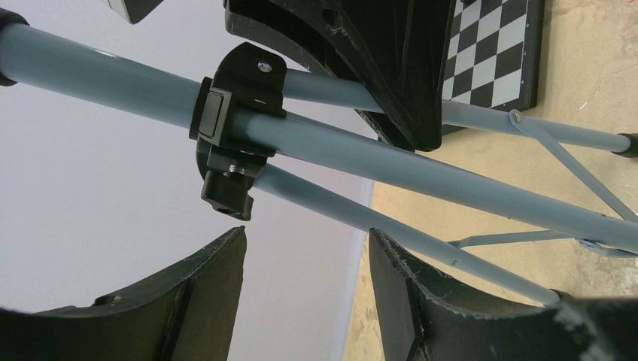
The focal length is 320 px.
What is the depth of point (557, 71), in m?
0.343
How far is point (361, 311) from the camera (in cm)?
58.2
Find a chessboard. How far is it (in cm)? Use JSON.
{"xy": [497, 25], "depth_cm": 40.9}
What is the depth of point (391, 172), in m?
0.124
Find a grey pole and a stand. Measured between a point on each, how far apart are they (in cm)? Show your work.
Grey pole: pixel (50, 63), depth ~ 10.6 cm
Stand: pixel (242, 128), depth ~ 11.0 cm
Offset across the image ~ 6.6 cm
Depth offset = 11.0 - 10.6 = 0.4 cm
Straight-line distance = sqrt(offset across the image**2 + depth offset**2) = sqrt(6.6**2 + 0.4**2) = 6.6 cm
